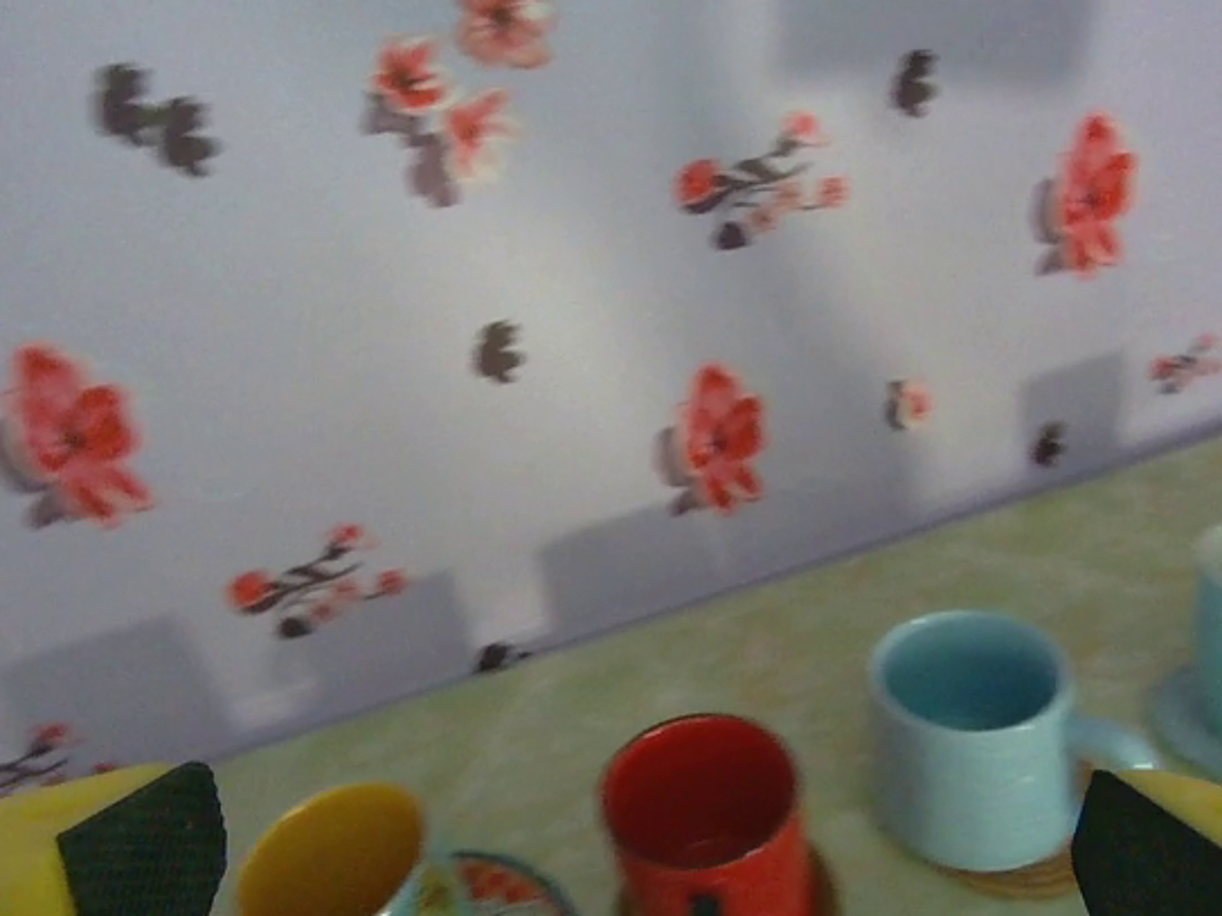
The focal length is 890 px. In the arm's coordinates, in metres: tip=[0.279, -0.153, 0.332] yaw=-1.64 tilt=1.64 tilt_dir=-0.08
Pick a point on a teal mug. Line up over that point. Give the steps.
Teal mug: at (316, 896)
Going straight down, the gripper lands: below the image
Error right in the image: about -0.183 m
Error up in the image: about 0.186 m
Image right, in the arm's axes = (cos(yaw), sin(yaw)) = (cos(-1.64), sin(-1.64)) = (-0.069, -0.998)
Image up, in the arm's axes = (-sin(yaw), cos(yaw)) = (0.998, -0.069)
Move = error right * image right + error up * image up = -0.183 * (-0.069, -0.998) + 0.186 * (0.998, -0.069) = (0.198, 0.170) m
New position = tip + move = (0.279, -0.153) + (0.198, 0.170) = (0.477, 0.017) m
Length of the move = sqrt(0.198^2 + 0.170^2) = 0.261 m
Lined up to begin with (within 0.02 m)? 0.261 >= 0.02, so no
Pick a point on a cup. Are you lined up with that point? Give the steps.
Cup: at (973, 689)
Going straight down, the gripper lands: below the image
Error right in the image: about 0.128 m
Error up in the image: about 0.306 m
Image right, in the arm's axes = (cos(yaw), sin(yaw)) = (cos(-1.64), sin(-1.64)) = (-0.069, -0.998)
Image up, in the arm's axes = (-sin(yaw), cos(yaw)) = (0.998, -0.069)
Move = error right * image right + error up * image up = 0.128 * (-0.069, -0.998) + 0.306 * (0.998, -0.069) = (0.297, -0.149) m
New position = tip + move = (0.279, -0.153) + (0.297, -0.149) = (0.576, -0.302) m
Length of the move = sqrt(0.297^2 + (-0.149)^2) = 0.332 m
Lined up (within 0.02 m)? 0.332 >= 0.02, so no
